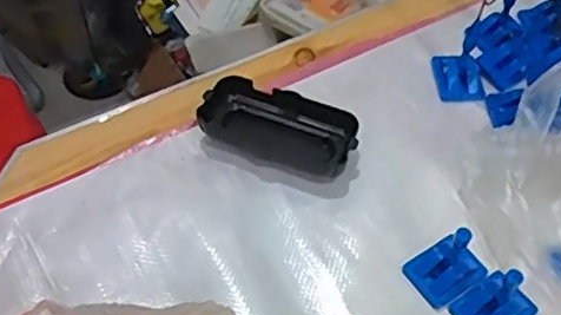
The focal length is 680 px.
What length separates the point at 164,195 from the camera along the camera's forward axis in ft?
1.506

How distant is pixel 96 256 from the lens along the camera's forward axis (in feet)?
1.427

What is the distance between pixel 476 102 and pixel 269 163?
17.0 cm

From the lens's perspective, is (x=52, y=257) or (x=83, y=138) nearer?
(x=52, y=257)

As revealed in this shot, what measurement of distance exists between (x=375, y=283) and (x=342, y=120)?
0.377 ft

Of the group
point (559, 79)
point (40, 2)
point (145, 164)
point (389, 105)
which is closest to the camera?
point (559, 79)

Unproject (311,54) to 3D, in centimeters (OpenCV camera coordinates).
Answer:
(2.5, -8.3, 55.1)

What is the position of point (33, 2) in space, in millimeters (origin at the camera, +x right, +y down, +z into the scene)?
(-552, -345, 1502)

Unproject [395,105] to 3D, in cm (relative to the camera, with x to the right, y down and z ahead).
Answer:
(8.8, -4.0, 52.1)

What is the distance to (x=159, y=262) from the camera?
0.431 meters

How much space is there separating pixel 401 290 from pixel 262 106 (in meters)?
0.165

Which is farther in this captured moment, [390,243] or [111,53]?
[111,53]

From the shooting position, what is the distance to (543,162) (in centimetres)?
42.0

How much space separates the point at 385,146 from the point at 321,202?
6.8 centimetres

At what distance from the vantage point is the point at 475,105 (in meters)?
0.519

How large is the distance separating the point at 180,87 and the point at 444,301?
0.822ft

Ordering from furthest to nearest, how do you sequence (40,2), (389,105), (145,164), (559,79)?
(40,2)
(389,105)
(145,164)
(559,79)

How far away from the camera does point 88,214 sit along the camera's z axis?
0.450m

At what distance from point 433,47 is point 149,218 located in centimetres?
27.2

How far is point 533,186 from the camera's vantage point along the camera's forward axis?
424 millimetres

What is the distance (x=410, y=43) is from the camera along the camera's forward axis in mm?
559

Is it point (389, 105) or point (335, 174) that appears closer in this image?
point (335, 174)

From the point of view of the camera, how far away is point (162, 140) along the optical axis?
1.610 feet
